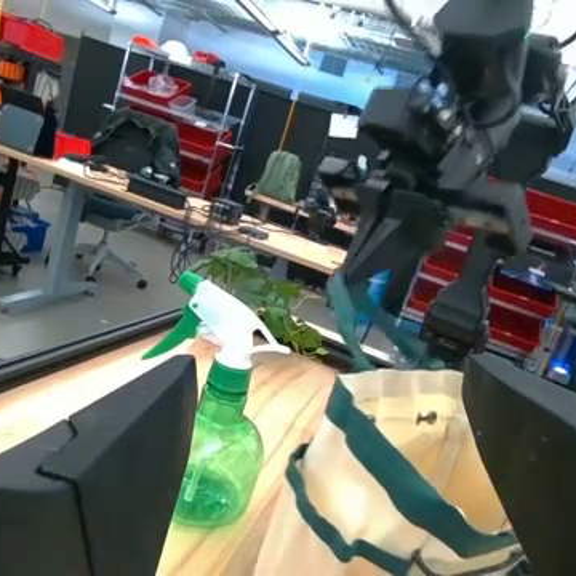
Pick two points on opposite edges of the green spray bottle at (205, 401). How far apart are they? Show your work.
Actual size ≈ 16.5 cm
Edges: (177, 520), (231, 295)
Size in the image = sqrt((231 - 177)^2 + (520 - 295)^2) = 231 px
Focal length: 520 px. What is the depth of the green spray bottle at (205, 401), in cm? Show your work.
Distance = focal length * actual size / size in the image = 520 * 16.5 / 231 = 37.1 cm
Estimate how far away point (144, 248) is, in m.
4.50
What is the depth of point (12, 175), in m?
2.81
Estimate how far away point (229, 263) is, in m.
0.70
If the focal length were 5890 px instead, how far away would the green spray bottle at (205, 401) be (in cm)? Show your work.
Distance = focal length * actual size / size in the image = 5890 * 16.5 / 231 = 420.7 cm
